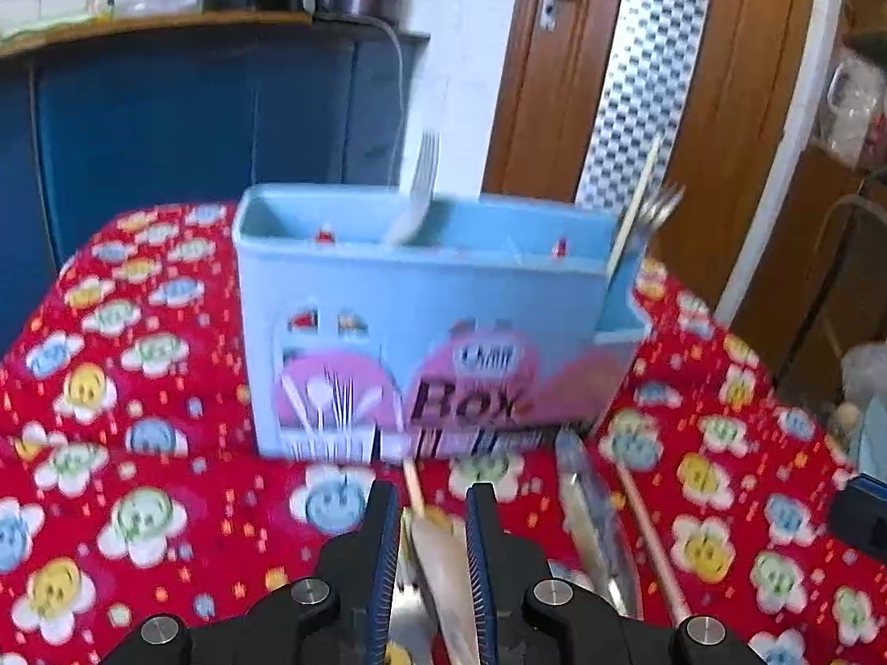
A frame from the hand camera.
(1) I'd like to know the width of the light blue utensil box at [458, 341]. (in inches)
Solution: About 4.8 in across.
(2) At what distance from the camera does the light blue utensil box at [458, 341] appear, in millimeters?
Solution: Somewhere near 196 mm.
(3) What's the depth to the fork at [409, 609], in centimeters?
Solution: I'd estimate 17.2 cm.
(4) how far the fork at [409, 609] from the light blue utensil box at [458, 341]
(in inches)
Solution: Best guess: 4.2 in.
